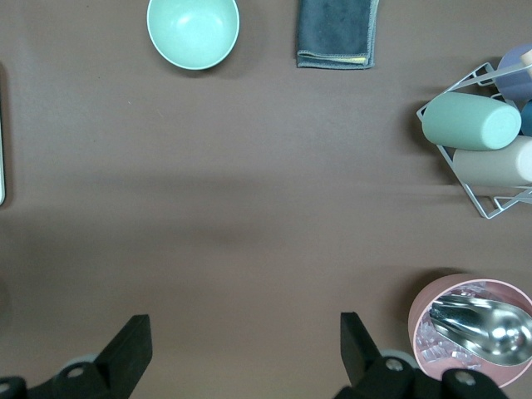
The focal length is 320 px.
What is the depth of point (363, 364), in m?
0.11
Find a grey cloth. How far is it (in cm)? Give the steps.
Position in the image: (335, 28)
Opposite edges: (298, 34), (374, 34)
Size in the image = 374 - 298 = 76 px
True size: about 11.9 cm
Depth = focal length * true size / size in the image = 320 * 11.9 / 76 = 50.1 cm
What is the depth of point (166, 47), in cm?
48.8
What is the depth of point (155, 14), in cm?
47.2
